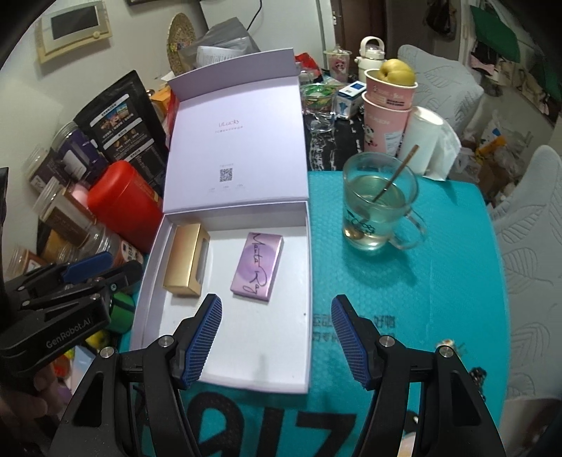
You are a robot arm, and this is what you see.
Tell me the distance from the viewpoint to the gold box at (184,259). Report lengths in centimeters. Number only. Answer: 27.2
Tell me the distance from the viewpoint to the red canister at (123,203). Report lengths in centimeters. Number only. Answer: 25.7
Tell me the distance from the viewpoint to the spoon at (401,167). Report lengths in centimeters. Number only. Answer: 21.0
Tell me the distance from the viewpoint to the yellow fruit at (399,73). Report lengths in centimeters. Number only. Answer: 19.5
